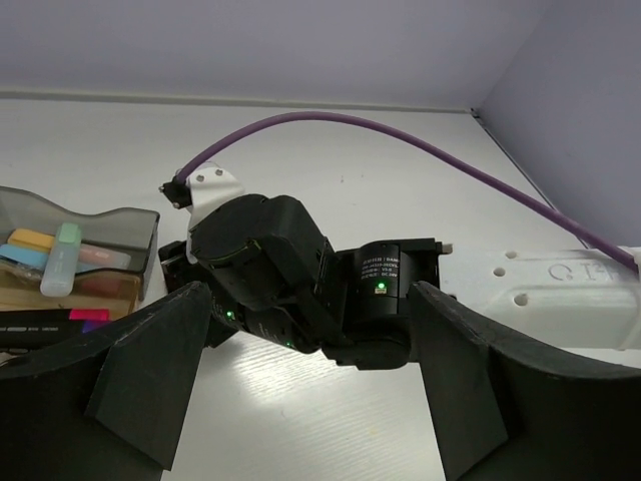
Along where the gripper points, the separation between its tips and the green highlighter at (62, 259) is 13.8 cm.
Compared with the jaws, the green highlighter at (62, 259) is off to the left.
